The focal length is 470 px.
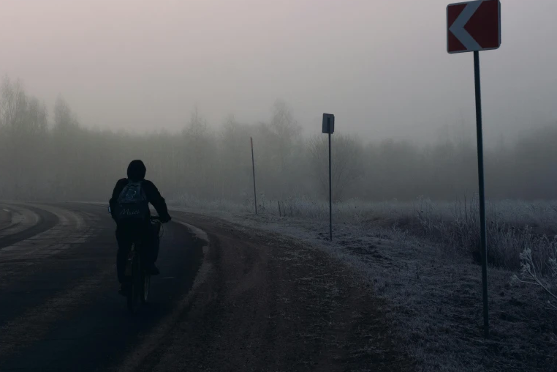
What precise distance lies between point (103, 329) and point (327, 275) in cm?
401

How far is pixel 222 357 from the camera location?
4.47 meters

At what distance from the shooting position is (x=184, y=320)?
225 inches

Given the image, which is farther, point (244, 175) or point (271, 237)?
point (244, 175)

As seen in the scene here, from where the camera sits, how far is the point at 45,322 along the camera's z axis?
561 centimetres

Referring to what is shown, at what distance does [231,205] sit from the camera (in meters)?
29.4

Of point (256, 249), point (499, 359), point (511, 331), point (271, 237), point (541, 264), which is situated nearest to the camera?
point (499, 359)

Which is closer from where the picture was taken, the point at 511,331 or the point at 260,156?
the point at 511,331

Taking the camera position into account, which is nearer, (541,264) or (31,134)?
(541,264)

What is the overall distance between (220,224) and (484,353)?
1437 centimetres

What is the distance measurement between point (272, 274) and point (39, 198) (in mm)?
50557

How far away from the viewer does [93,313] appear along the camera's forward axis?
19.8 feet

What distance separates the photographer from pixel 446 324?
5289mm

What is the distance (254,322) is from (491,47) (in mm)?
4063

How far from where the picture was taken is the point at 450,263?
9310mm

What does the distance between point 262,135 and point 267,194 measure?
10336mm

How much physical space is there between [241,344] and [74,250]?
8.23m

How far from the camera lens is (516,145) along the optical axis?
7339 cm

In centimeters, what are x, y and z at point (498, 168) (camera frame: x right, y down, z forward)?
(3263, -254, 7019)

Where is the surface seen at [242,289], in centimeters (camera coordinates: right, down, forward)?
(-56, 159, 728)

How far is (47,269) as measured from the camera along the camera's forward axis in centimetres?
894

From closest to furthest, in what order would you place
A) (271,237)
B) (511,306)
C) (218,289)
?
(511,306)
(218,289)
(271,237)

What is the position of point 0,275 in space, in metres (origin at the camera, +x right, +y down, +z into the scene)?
(-4.91, 1.58, 8.34)
